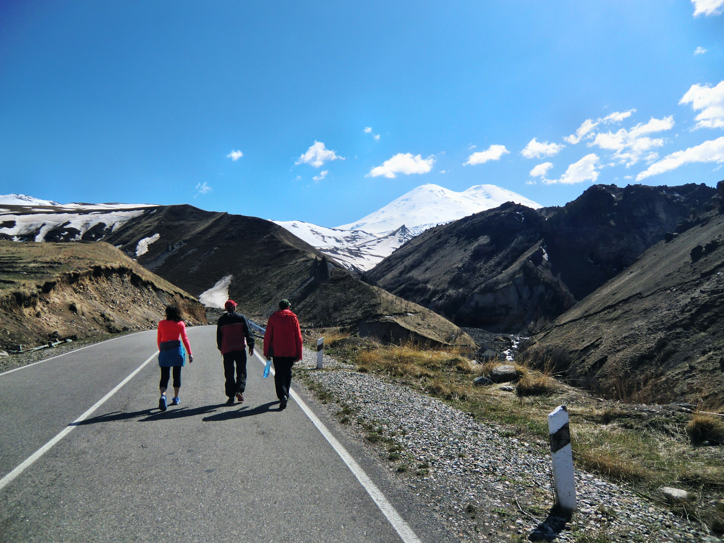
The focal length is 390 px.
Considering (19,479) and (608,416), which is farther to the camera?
(608,416)

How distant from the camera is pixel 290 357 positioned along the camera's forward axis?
274 inches

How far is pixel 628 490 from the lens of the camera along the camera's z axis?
385cm

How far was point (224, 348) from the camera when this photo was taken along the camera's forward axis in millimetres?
7102

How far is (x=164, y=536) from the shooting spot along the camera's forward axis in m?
2.91

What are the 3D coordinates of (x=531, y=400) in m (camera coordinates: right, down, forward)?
(3.46, 2.64, 7.93)

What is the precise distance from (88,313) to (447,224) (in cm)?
6784

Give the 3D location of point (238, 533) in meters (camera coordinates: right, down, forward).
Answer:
(-0.94, 2.00, 2.97)

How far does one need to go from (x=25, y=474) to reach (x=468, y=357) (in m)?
14.0

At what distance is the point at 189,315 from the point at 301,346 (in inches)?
1259

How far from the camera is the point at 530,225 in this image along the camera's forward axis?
194ft

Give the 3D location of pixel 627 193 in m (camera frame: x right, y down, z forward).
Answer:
(36.55, -10.73, 53.41)

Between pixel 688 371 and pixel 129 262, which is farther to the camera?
pixel 129 262

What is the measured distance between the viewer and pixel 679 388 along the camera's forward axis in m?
11.8

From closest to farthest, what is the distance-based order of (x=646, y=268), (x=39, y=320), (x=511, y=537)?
(x=511, y=537) → (x=39, y=320) → (x=646, y=268)

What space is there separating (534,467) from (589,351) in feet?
59.0

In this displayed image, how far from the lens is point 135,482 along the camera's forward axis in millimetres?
3760

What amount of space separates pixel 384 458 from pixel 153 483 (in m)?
2.43

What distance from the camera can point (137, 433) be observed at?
515 centimetres

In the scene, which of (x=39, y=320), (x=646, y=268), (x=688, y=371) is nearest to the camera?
(x=688, y=371)

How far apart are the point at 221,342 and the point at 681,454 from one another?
701cm

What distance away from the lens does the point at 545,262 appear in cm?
4828

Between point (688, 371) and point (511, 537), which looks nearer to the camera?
point (511, 537)
